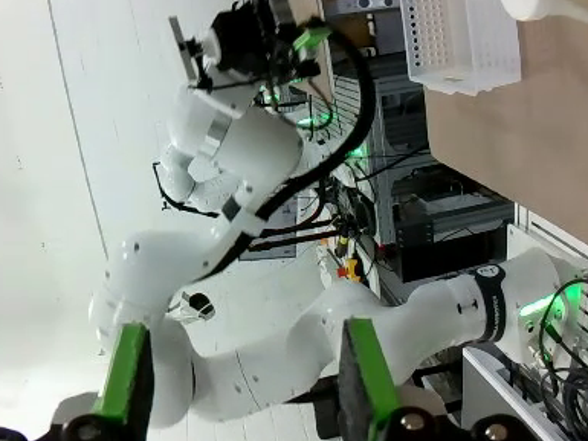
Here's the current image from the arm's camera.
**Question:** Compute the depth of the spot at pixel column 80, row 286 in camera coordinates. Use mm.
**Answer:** 4757 millimeters

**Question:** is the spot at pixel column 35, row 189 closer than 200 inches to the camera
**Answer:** yep

